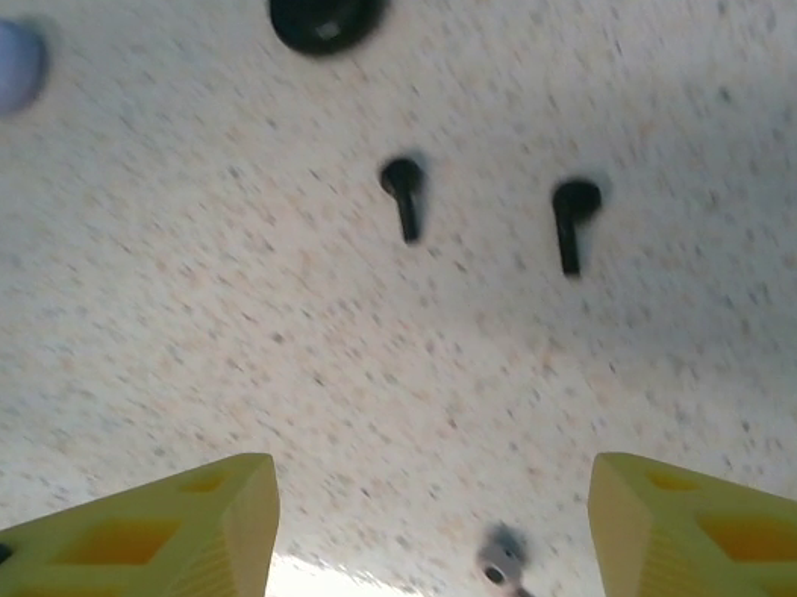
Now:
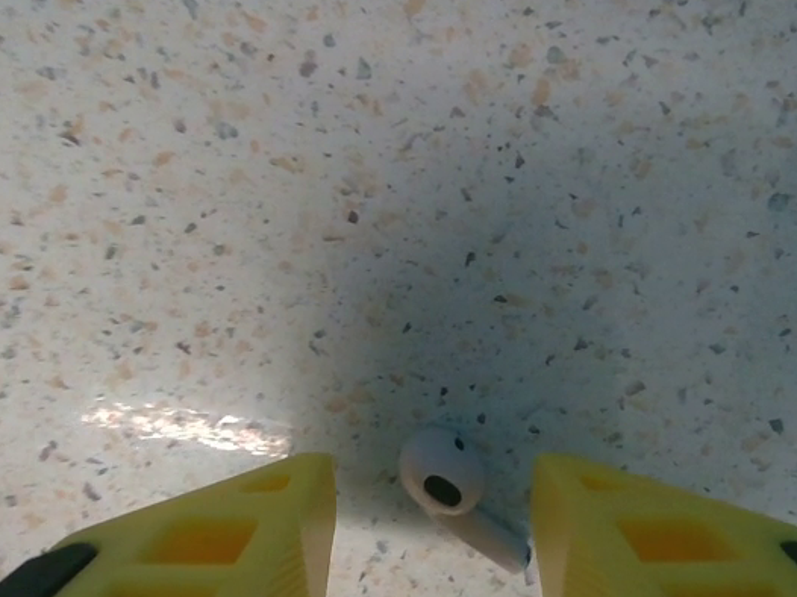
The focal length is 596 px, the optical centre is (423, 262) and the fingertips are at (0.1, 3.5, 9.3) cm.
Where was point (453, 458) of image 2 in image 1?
[502, 558]
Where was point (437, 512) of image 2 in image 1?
[493, 591]
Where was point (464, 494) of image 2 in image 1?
[506, 578]
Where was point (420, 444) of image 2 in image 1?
[485, 551]
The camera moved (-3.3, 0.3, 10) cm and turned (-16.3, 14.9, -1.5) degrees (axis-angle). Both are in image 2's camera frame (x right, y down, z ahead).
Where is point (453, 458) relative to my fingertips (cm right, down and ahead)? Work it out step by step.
Match in image 1: (502, 558)
Lens distortion: small
Corrected for the turn = (502, 558) rotated by (16.3, -14.9, 1.5) degrees = (340, 368)
Shift in x = 340 - 453 = -113 px
Pixels from centre = 340 - 423 = -83 px
Depth = (focal length * move right - pixels from centre * move ahead) / shift = (596 * (-3.3) - (-83) * 10) / (-113) = (-1966.8 - (-830)) / (-113) = -1136.8 / (-113) = 10.1 cm
Right of the camera = (x - centre x) * depth / focal length = (453 - 423) * 10.1 / 596 = 0.5 cm
Down from the camera = (y - centre y) * depth / focal length = (458 - 262) * 10.1 / 596 = 3.3 cm
From the fingertips = (right, down, depth) - fingertips = (0.5, 3.3, 10.1) - (0.1, 3.5, 9.3) = (0.4, -0.2, 0.8) cm
Between the fingers? maybe
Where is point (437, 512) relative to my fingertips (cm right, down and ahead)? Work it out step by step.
Match in image 1: (493, 591)
Lens distortion: small
Corrected for the turn = (493, 591) rotated by (16.3, -14.9, 1.5) degrees = (331, 395)
Shift in y = 395 - 512 = -117 px
Pixels from centre = 395 - 262 = 133 px
Depth = (focal length * move down - pixels from centre * move ahead) / shift = (596 * 0.3 - 133 * 10) / (-117) = (178.8 - 1330) / (-117) = -1151.2 / (-117) = 9.8 cm
Right of the camera = (x - centre x) * depth / focal length = (437 - 423) * 9.8 / 596 = 0.2 cm
Down from the camera = (y - centre y) * depth / focal length = (512 - 262) * 9.8 / 596 = 4.1 cm
From the fingertips = (right, down, depth) - fingertips = (0.2, 4.1, 9.8) - (0.1, 3.5, 9.3) = (0.1, 0.6, 0.5) cm
Between the fingers? yes
